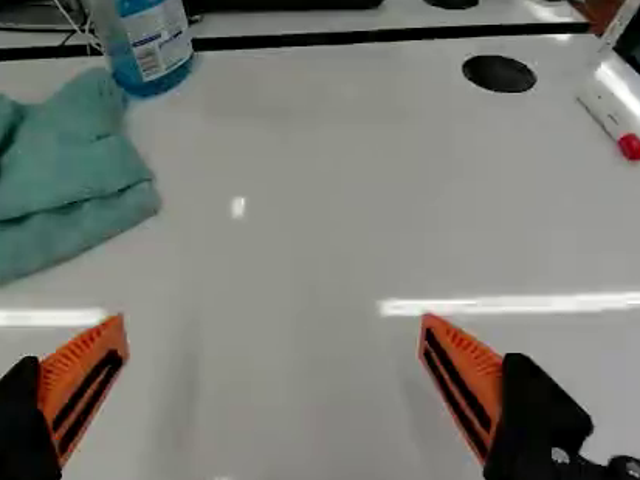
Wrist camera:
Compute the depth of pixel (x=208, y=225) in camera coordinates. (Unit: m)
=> 0.335 m
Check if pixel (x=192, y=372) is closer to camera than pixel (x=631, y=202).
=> yes
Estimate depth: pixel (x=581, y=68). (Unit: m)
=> 0.547 m
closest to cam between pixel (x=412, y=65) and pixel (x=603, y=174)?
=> pixel (x=603, y=174)
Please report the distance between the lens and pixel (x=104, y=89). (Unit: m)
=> 0.393 m
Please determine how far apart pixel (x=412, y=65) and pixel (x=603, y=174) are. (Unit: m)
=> 0.260 m
